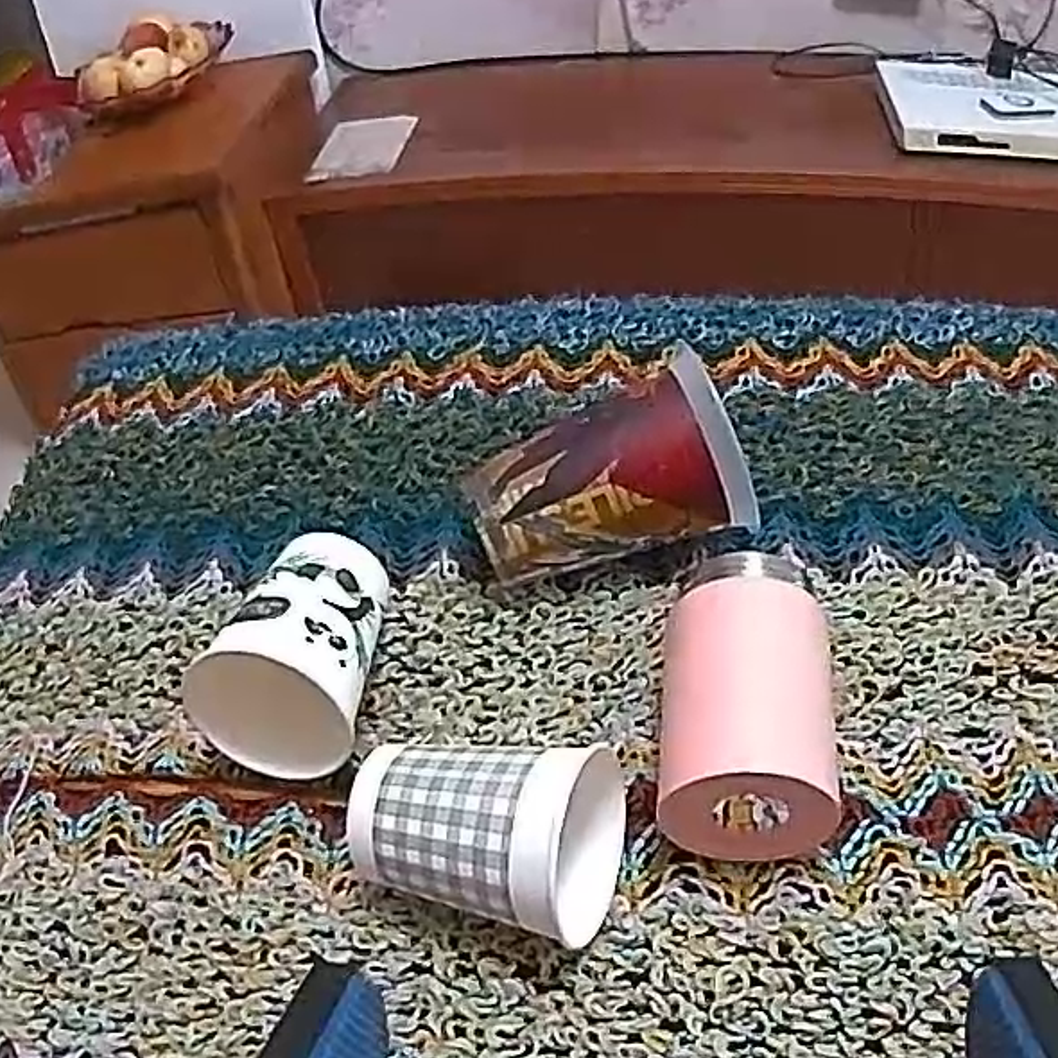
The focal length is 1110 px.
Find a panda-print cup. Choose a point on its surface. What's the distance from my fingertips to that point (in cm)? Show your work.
Where the fingertips would meet: at (690, 997), depth ~ 12.9 cm
Panda-print cup: at (280, 684), depth ~ 39.7 cm
Ahead = object depth - fingertip depth = 39.7 - 12.9 = 26.8 cm
Right of the fingertips ~ -15.1 cm
Down from the fingertips ~ -3.9 cm
Total distance = sqrt(ahead**2 + right**2 + down**2) = sqrt(26.8**2 + (-15.1)**2 + (-3.9)**2) = 31.0 cm
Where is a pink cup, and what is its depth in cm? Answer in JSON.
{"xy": [748, 782], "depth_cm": 37.2}
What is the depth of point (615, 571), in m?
0.500
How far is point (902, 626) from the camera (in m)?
0.477
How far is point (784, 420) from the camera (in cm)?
55.3
